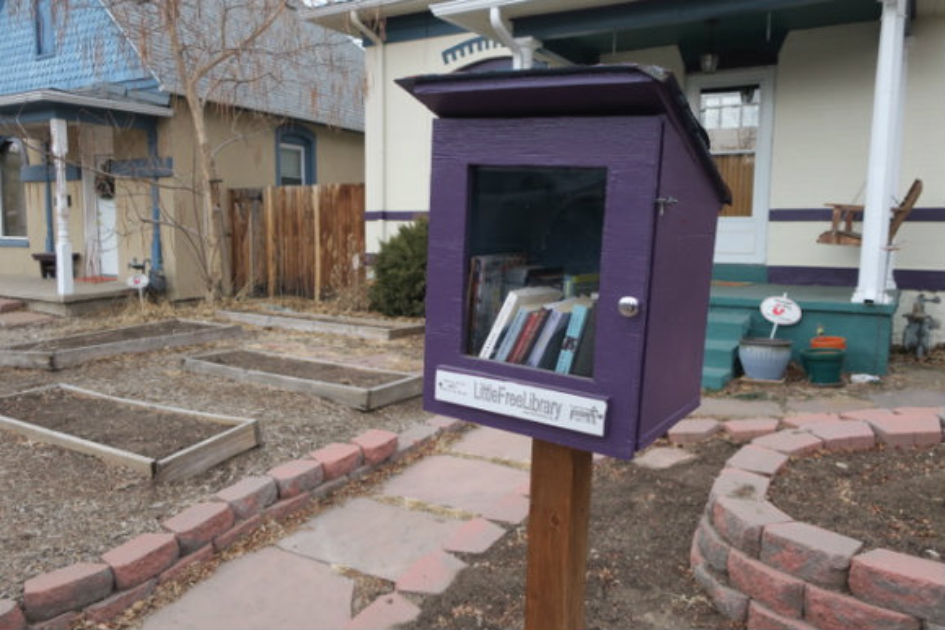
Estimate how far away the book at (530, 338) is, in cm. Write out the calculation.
Endpoints: (542, 307), (513, 364)
Real size ~ 15.9 cm
Size in pixels = sqrt((542 - 513)**2 + (364 - 307)**2) = 64 px
Focal length ~ 720 px
Depth = focal length * real size / size in pixels = 720 * 15.9 / 64 = 178.9 cm
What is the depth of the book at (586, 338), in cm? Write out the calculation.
Endpoints: (589, 307), (581, 376)
Real size ~ 17.1 cm
Size in pixels = sqrt((589 - 581)**2 + (376 - 307)**2) = 69 px
Depth = focal length * real size / size in pixels = 720 * 17.1 / 69 = 178.4 cm
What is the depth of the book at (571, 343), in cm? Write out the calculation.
Endpoints: (584, 303), (560, 373)
Real size ~ 17.9 cm
Size in pixels = sqrt((584 - 560)**2 + (373 - 303)**2) = 74 px
Depth = focal length * real size / size in pixels = 720 * 17.9 / 74 = 174.2 cm
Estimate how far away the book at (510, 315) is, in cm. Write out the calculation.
Endpoints: (478, 357), (558, 289)
Real size ~ 26.8 cm
Size in pixels = sqrt((558 - 478)**2 + (357 - 289)**2) = 105 px
Depth = focal length * real size / size in pixels = 720 * 26.8 / 105 = 183.8 cm
